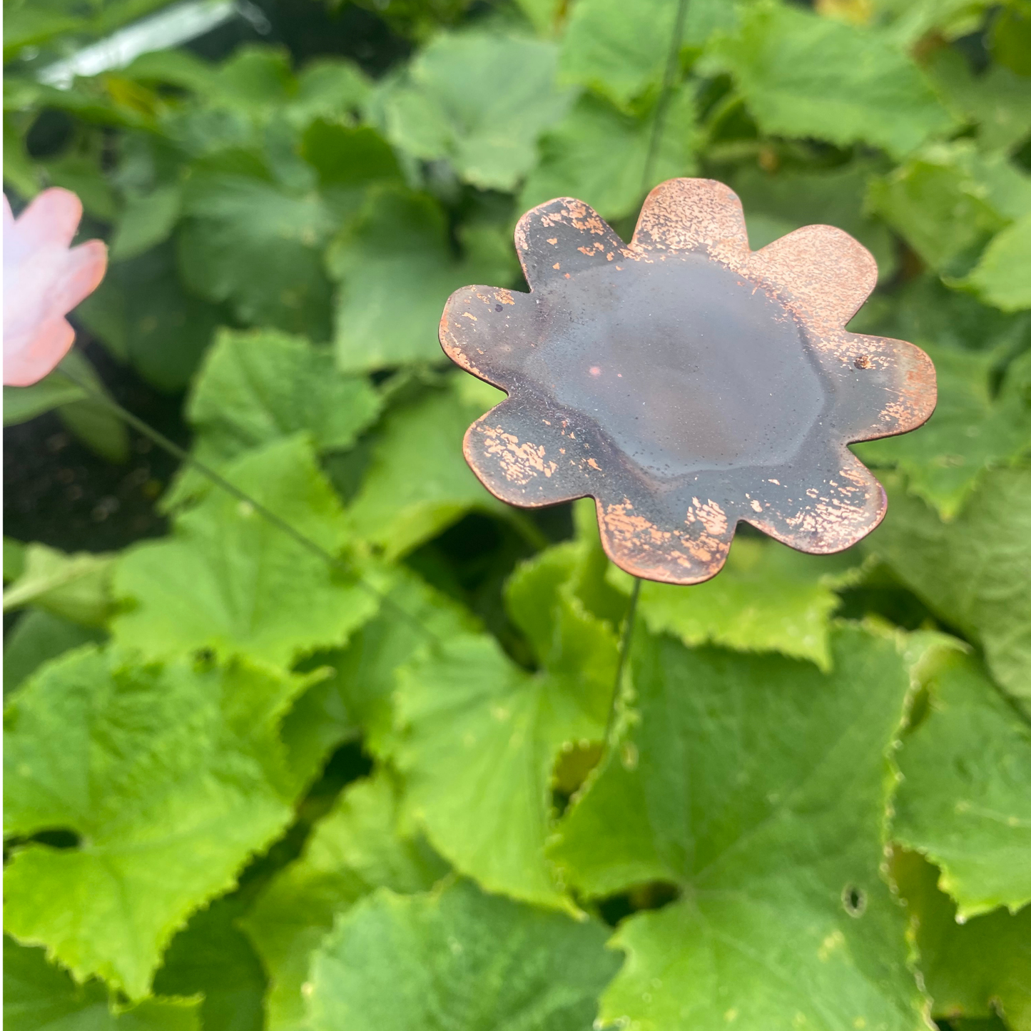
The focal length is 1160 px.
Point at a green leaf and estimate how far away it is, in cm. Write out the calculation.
Position in the image: (502, 732)
Opposite edges: (465, 871), (564, 549)
Apparent span = √((564 - 465)² + (871 - 549)²) = 337 px
Real span ≈ 7.8 cm
Distance = focal length × real span / apparent span = 1160 × 7.8 / 337 = 26.8 cm
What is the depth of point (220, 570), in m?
0.311
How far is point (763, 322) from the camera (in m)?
0.173
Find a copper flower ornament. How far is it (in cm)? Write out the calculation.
Position in the image: (688, 382)
Opposite edges: (440, 328), (915, 427)
Apparent span = √((915 - 440)² + (427 - 328)²) = 485 px
Real span ≈ 7.0 cm
Distance = focal length × real span / apparent span = 1160 × 7.0 / 485 = 16.7 cm
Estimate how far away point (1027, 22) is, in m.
0.354
